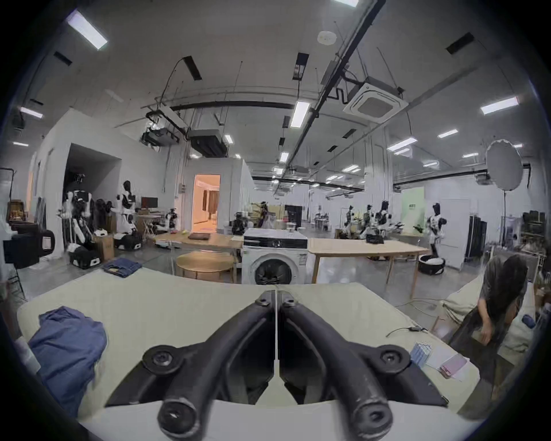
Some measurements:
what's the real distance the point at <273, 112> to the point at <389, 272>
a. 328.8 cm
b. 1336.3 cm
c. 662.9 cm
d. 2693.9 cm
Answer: c. 662.9 cm
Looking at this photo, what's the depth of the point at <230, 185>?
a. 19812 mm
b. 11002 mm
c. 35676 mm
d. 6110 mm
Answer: d. 6110 mm
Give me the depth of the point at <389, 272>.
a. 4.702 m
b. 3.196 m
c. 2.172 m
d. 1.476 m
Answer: c. 2.172 m
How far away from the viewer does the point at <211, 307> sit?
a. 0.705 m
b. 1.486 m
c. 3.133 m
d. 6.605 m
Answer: a. 0.705 m
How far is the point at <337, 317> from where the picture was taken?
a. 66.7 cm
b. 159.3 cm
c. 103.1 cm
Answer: a. 66.7 cm
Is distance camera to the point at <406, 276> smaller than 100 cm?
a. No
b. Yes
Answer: a. No
